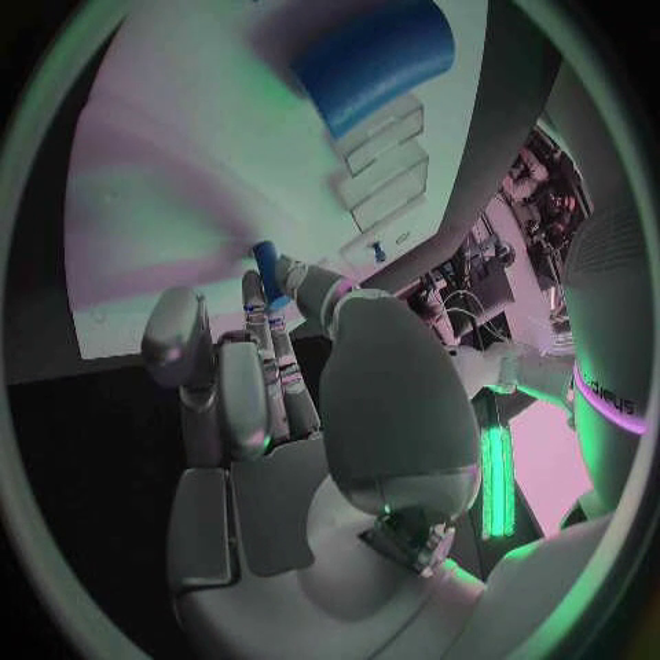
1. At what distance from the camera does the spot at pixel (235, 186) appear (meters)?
It's roughly 0.087 metres from the lens.
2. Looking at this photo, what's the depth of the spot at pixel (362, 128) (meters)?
0.085 metres from the camera.
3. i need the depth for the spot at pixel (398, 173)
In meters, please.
The spot at pixel (398, 173) sits about 0.109 metres away.
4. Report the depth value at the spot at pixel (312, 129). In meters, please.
I'd estimate 0.078 metres.
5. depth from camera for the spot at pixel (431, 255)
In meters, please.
The depth is 0.429 metres.
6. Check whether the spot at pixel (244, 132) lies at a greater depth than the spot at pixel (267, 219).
Nope.
